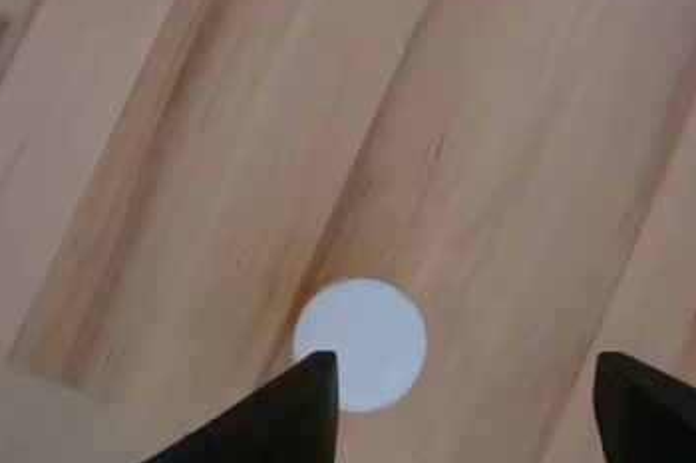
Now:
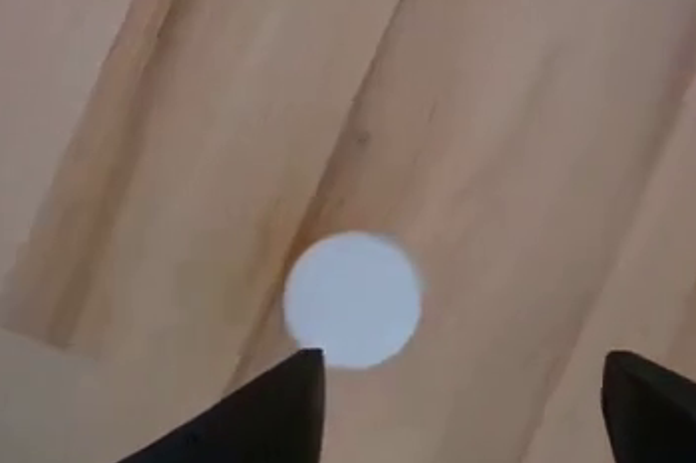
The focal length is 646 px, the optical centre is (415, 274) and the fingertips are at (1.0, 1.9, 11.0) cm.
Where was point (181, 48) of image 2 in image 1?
[192, 105]
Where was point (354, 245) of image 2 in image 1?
[361, 290]
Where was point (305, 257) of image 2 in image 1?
[311, 304]
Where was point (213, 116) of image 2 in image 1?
[222, 169]
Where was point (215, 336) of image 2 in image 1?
[224, 378]
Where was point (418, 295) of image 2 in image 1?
[424, 338]
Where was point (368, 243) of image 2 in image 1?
[375, 288]
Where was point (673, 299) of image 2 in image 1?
[671, 338]
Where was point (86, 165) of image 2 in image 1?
[98, 218]
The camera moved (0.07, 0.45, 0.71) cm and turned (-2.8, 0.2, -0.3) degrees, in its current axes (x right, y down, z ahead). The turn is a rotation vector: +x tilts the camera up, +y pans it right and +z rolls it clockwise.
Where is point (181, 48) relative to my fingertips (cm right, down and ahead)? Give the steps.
Same point in image 1: (192, 105)
Lens distortion: small, but the point shifts too little to triangulate reliably
Depth by eye ~ 25.0 cm
Right of the camera = (x - centre x) * depth / focal length = (181 - 415) * 25.0 / 646 = -9.1 cm
Down from the camera = (y - centre y) * depth / focal length = (48 - 274) * 25.0 / 646 = -8.7 cm
Offset = (right, down, depth) - fingertips = (-9.1, -8.7, 25.0) - (1.0, 1.9, 11.0) = (-10.1, -10.6, 14.0) cm
Between the fingers? no
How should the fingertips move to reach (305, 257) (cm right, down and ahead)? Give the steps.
Same point in image 1: (311, 304)
Lens distortion: small
With the camera's turn undone = (311, 304) rotated by (2.8, -0.2, 0.3) degrees = (309, 272)
Shift in y = 272 - 257 = 15 px
Pixels from centre = 272 - 274 = -2 px
Depth = (focal length * move down - pixels from centre * move ahead) / shift = (646 * 0.45 - (-2) * 0.71) / 15 = (290.7 - (-1.42)) / 15 = 292.12 / 15 = 19.5 cm
Right of the camera = (x - centre x) * depth / focal length = (305 - 415) * 19.5 / 646 = -3.3 cm
Down from the camera = (y - centre y) * depth / focal length = (257 - 274) * 19.5 / 646 = -0.5 cm
Offset = (right, down, depth) - fingertips = (-3.3, -0.5, 19.5) - (1.0, 1.9, 11.0) = (-4.3, -2.4, 8.5) cm
Between the fingers? no
